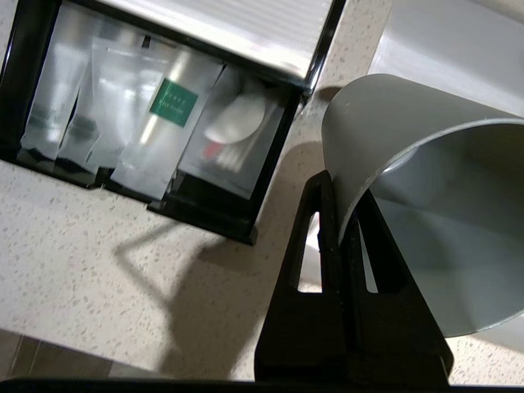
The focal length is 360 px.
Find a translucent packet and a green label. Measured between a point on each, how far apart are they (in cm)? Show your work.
Translucent packet: at (233, 128), depth ≈ 29.4 cm
Green label: at (173, 102), depth ≈ 27.3 cm
Offset in the image plane ≈ 4.6 cm
Depth offset = 29.4 - 27.3 = 2.1 cm
Distance = √(offset in the image plane² + depth offset²) = √(4.6² + 2.1²) = 5.1 cm
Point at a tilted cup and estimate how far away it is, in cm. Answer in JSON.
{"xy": [474, 219], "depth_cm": 16.4}
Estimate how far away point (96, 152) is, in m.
0.276
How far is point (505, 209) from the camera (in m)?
0.150
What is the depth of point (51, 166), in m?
0.269
